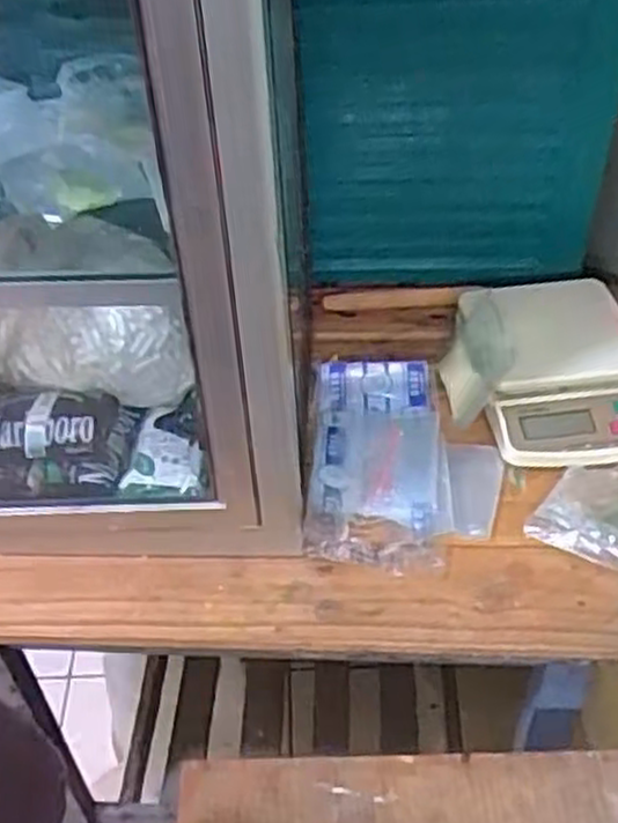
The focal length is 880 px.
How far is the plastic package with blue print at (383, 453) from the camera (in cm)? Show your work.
Opposite edges: (387, 359), (371, 565)
True size: about 18.4 cm
Apparent size = sqrt((387 - 371)^2 + (565 - 359)^2) = 207 px
Depth = focal length * true size / apparent size = 880 * 18.4 / 207 = 78.2 cm
